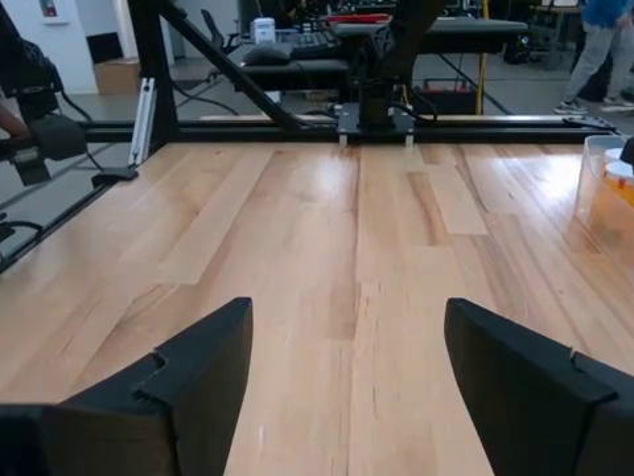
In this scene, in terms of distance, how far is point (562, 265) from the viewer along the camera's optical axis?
38.8 centimetres

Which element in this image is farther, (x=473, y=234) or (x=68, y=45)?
(x=68, y=45)

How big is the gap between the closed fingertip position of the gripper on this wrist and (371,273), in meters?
0.278

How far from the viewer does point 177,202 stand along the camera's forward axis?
1.726 feet

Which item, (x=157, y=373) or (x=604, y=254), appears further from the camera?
(x=604, y=254)

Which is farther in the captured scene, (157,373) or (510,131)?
(510,131)

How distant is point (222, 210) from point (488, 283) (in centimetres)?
30.0

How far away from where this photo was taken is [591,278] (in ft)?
1.217

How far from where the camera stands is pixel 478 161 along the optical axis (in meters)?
0.626

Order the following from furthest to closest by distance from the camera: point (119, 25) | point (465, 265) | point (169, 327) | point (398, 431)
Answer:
point (119, 25)
point (465, 265)
point (169, 327)
point (398, 431)

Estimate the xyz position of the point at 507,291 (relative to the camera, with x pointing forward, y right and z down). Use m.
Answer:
(0.357, 0.160, 0.045)

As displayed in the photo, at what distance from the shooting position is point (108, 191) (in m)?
0.565

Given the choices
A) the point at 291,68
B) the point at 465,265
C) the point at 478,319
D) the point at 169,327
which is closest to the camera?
the point at 478,319

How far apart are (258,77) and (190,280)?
31.63 inches

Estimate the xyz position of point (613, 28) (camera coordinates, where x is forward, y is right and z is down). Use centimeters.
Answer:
(331.8, 232.8, -164.2)

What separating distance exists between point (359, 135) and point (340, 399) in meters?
0.509

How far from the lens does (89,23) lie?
160.82 inches

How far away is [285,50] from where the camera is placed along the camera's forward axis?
3.582ft

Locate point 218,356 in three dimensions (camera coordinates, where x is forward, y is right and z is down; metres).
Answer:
(0.076, -0.018, 0.021)

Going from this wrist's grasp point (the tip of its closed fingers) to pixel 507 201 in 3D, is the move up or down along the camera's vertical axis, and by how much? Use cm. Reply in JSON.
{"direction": "up", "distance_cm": 6.2}

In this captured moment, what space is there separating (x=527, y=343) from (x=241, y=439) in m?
0.207

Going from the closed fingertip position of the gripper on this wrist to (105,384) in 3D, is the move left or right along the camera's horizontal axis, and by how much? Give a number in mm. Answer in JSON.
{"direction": "left", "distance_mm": 41}

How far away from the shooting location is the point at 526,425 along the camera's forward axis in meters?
0.074

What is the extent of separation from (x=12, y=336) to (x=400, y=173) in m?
0.471

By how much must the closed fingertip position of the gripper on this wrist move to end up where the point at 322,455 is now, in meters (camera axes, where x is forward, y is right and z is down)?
(0.124, -0.007, 0.101)

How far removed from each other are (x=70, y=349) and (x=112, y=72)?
14.666 feet

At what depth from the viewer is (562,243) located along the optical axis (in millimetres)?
422
